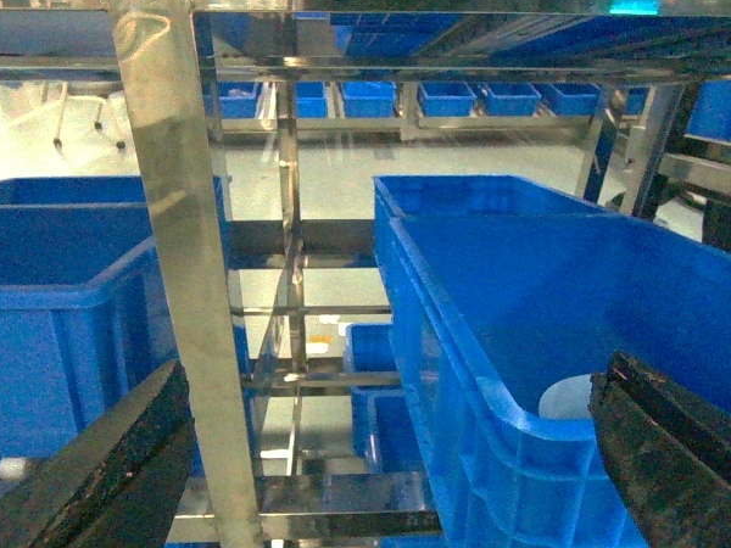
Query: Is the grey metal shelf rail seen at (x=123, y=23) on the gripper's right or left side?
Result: That's left.
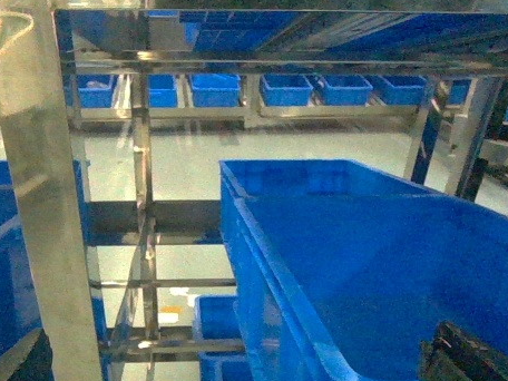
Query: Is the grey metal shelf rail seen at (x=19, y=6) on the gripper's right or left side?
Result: That's left.
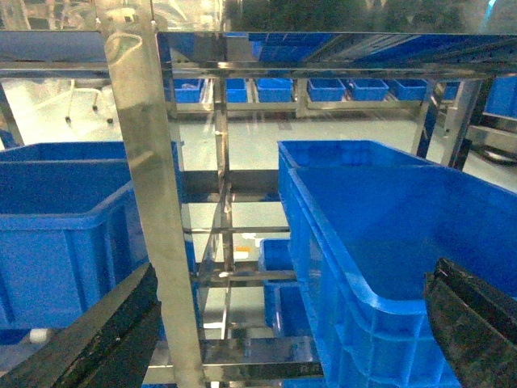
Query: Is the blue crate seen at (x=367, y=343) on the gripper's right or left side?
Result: That's right.
